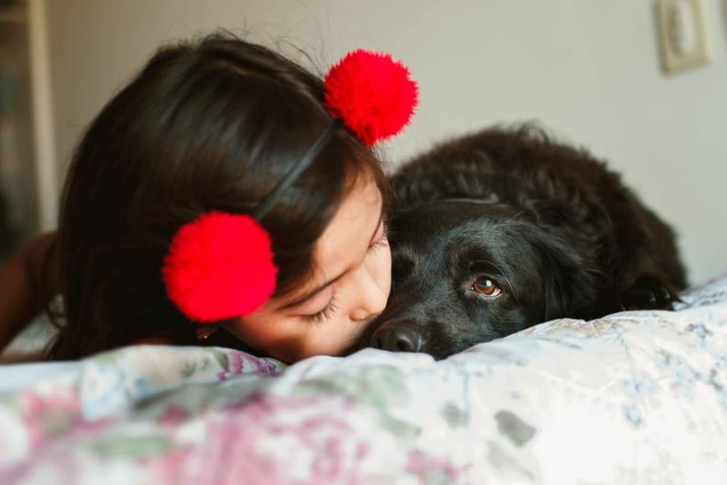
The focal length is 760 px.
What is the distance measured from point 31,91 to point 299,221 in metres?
3.84

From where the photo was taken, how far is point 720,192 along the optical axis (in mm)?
1573

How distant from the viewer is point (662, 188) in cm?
169

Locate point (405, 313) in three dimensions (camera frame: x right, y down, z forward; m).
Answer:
(0.06, 0.10, 1.05)

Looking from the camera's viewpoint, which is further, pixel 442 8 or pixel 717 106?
pixel 442 8

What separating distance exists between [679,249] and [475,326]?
69 centimetres

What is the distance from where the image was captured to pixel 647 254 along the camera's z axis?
4.40ft

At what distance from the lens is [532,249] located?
4.14 feet

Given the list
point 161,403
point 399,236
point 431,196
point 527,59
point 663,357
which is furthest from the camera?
point 527,59

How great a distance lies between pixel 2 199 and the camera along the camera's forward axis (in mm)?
4151

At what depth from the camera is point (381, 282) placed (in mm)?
928

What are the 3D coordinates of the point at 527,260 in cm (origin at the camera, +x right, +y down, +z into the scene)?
(27, 3, 123)

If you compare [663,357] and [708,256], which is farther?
[708,256]

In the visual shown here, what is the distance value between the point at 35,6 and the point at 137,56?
1.10 metres

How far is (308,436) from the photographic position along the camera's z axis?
47cm

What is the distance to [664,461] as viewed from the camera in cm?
59

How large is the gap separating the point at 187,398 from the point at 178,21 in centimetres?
283

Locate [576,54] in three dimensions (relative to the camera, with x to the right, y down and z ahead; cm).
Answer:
(50, -44, 178)

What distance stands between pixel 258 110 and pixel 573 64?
124 cm

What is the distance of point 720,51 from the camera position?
60.1 inches

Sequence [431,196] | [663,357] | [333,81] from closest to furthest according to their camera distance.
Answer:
[663,357] < [333,81] < [431,196]

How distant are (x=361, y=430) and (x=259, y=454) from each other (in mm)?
73
